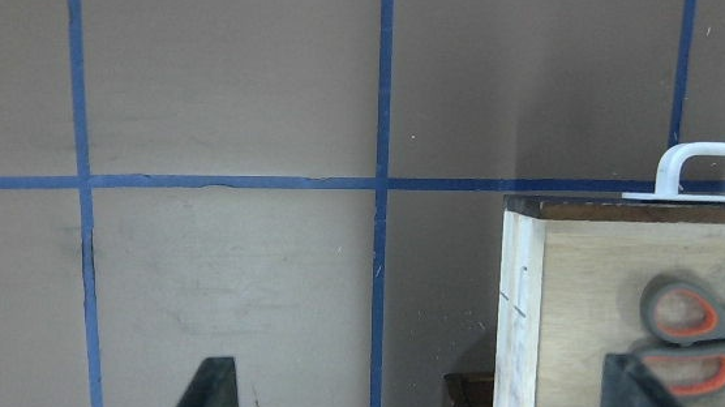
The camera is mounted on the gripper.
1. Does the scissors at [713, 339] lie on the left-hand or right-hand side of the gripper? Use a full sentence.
With respect to the fingers, the scissors at [713, 339] is located on the right.
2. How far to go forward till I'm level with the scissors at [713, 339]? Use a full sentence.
The forward offset of the scissors at [713, 339] from the gripper's fingertips along the gripper's axis is 0.229 m.
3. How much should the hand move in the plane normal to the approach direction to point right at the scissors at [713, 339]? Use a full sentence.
The in-plane displacement from the gripper axis to the scissors at [713, 339] amounts to 0.204 m to the right and 0.091 m down.
